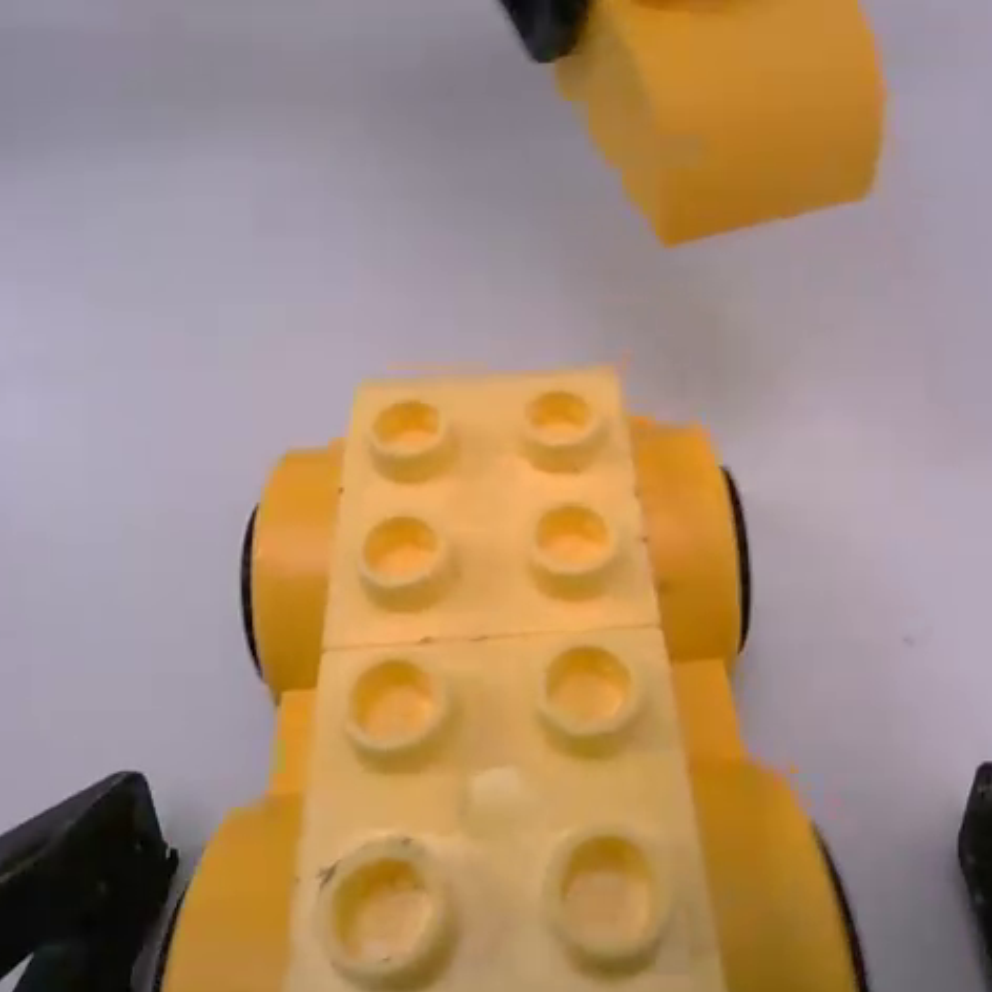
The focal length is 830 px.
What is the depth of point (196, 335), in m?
0.170
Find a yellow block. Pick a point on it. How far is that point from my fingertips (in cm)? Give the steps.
Where the fingertips would meet: at (563, 816), depth ≈ 9.5 cm
Yellow block: at (734, 110), depth ≈ 10.2 cm
Ahead = object depth - fingertip depth = 10.2 - 9.5 = 0.7 cm
Right of the fingertips ≈ 2.1 cm
Down from the fingertips ≈ -8.5 cm
Total distance = sqrt(ahead^2 + right^2 + down^2) = sqrt(0.7^2 + 2.1^2 + (-8.5)^2) = 8.8 cm
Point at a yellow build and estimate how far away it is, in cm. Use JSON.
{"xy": [520, 810], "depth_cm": 6.7}
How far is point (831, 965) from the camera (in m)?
0.067
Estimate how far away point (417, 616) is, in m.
0.079
